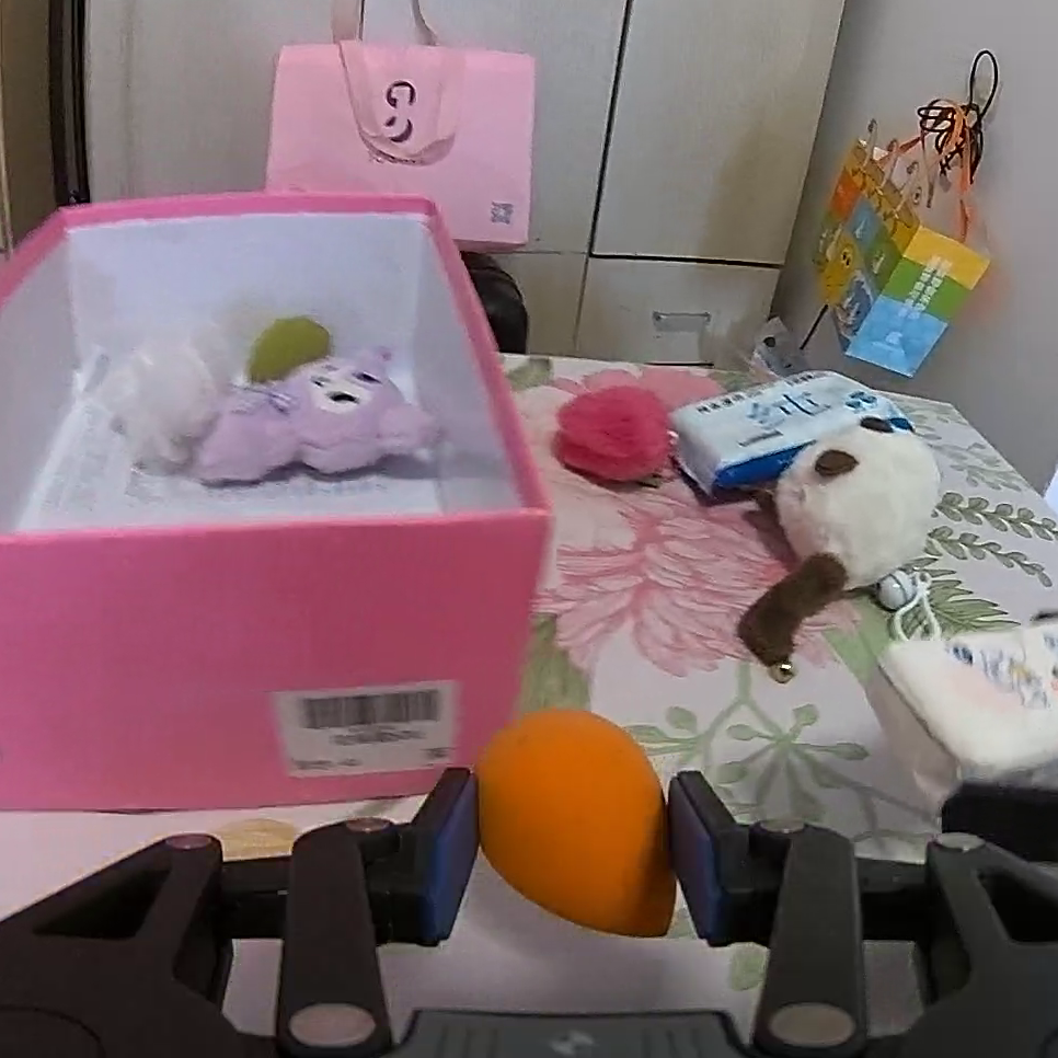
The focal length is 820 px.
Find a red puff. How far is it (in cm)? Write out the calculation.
Pixel: (612, 429)
Edge pixels: (558, 433), (668, 433)
Size in the image = 668 - 558 = 110 px
Physical size ~ 5.3 cm
Depth = focal length * physical size / size in the image = 820 * 5.3 / 110 = 39.5 cm
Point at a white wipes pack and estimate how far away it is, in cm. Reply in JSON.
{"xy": [1018, 694], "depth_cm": 18.5}
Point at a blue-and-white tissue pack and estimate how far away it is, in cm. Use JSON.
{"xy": [782, 432], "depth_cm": 39.0}
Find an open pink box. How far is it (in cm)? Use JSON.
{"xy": [174, 645], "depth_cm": 18.2}
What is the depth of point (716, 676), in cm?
31.5
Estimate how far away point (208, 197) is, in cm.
35.2
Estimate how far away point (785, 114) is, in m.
1.055
